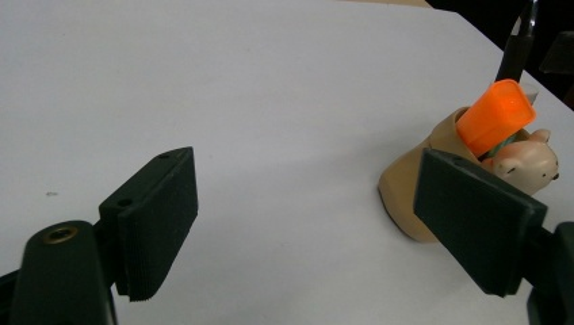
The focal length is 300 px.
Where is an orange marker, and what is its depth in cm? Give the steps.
Location: (501, 111)
Endpoints: (480, 98), (507, 135)
Apparent span = √((507 - 480)² + (135 - 98)²) = 46 px
Physical span ≈ 2.3 cm
Depth = focal length · physical span / apparent span = 300 · 2.3 / 46 = 15.0 cm
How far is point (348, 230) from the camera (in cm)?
20.8
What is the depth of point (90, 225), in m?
0.07
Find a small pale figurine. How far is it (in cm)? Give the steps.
Location: (523, 163)
Endpoints: (512, 142), (536, 191)
Apparent span = √((536 - 512)² + (191 - 142)²) = 55 px
Physical span ≈ 2.7 cm
Depth = focal length · physical span / apparent span = 300 · 2.7 / 55 = 14.7 cm
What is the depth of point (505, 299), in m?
0.21
